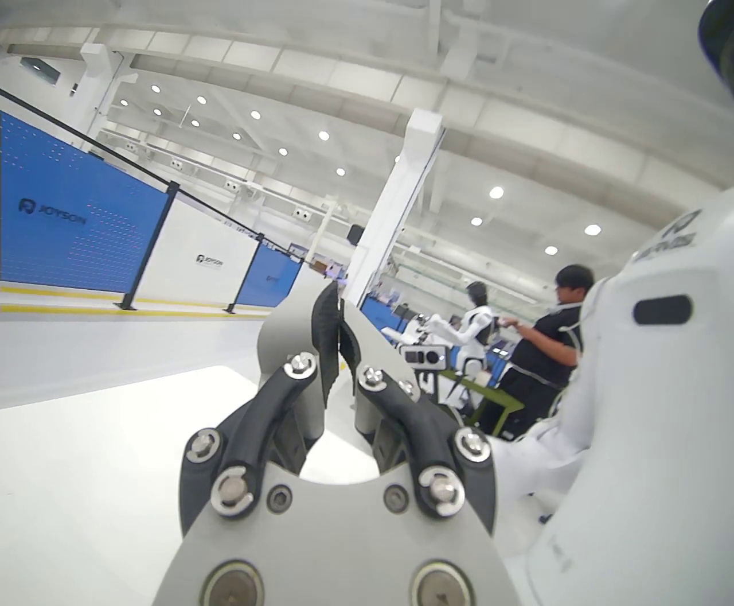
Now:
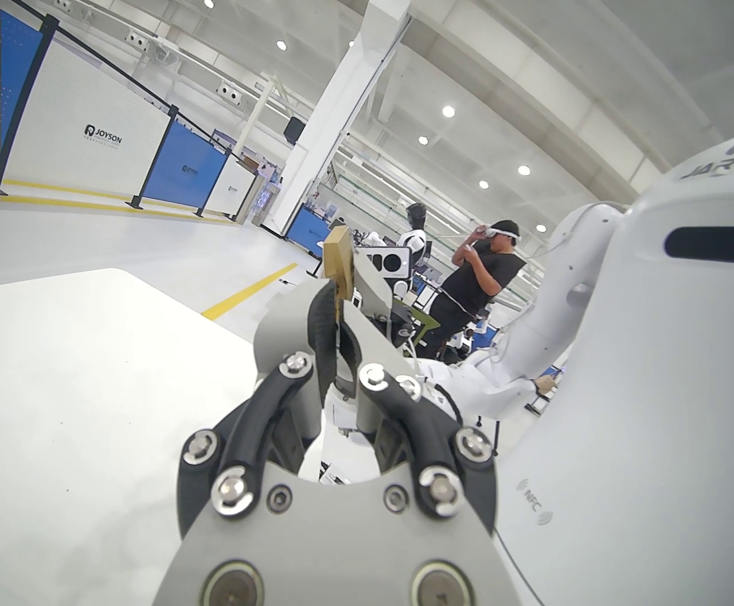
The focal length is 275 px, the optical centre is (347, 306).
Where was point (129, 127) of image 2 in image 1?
[227, 252]
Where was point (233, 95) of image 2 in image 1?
[304, 215]
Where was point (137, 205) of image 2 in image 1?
[232, 310]
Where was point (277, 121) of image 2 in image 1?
[341, 229]
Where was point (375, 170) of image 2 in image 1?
[433, 255]
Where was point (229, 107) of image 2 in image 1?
[302, 225]
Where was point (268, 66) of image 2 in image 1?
[331, 189]
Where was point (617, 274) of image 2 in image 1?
[613, 341]
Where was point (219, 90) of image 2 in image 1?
[294, 213]
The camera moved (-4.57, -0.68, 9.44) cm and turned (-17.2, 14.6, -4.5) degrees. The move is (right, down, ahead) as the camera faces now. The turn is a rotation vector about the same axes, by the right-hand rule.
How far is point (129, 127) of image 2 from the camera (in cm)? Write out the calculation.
In image 1: (227, 252)
Lens distortion: too large to triangulate
Depth ≈ 235.2 cm
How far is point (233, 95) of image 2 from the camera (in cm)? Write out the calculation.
In image 1: (304, 215)
Lens distortion: too large to triangulate
Depth ≈ 513.4 cm
